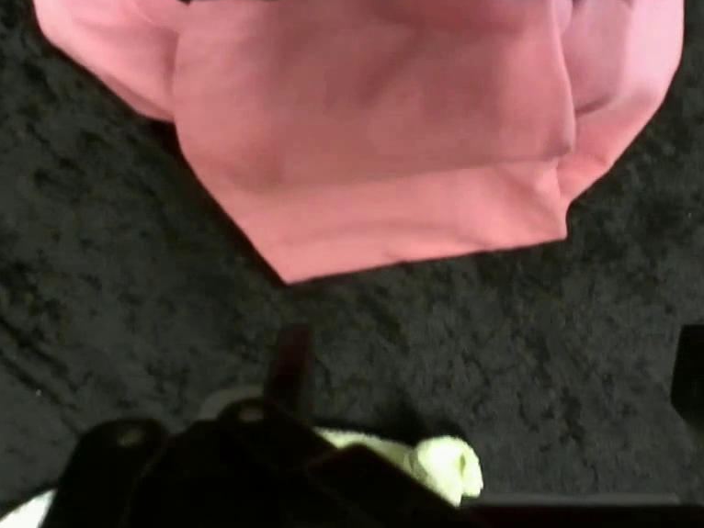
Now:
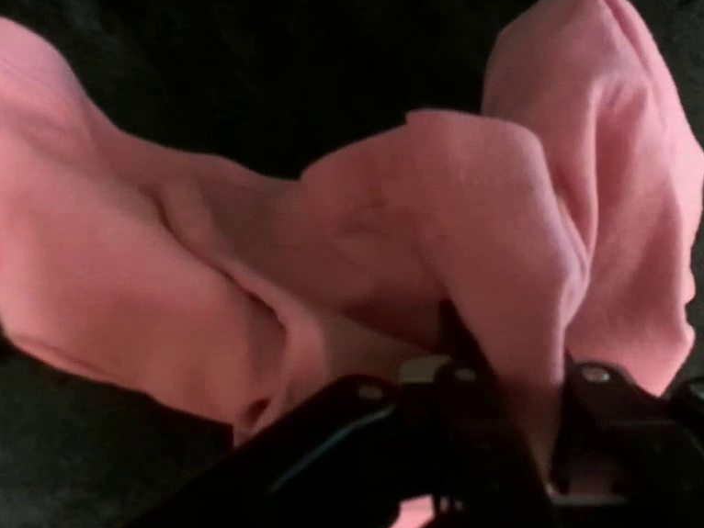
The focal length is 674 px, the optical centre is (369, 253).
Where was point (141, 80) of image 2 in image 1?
out of view
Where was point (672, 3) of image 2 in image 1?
out of view
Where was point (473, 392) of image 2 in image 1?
on the gripper
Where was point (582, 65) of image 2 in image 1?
out of view
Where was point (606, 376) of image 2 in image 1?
on the gripper
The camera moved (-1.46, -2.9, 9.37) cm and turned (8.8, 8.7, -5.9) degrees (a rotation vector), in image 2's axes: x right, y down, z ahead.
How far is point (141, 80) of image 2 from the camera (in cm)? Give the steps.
In image 1: out of view, so can't triangulate
Estimated depth ~ 18.0 cm
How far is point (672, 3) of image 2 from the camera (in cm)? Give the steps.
In image 1: out of view, so can't triangulate
Estimated depth ~ 23.2 cm
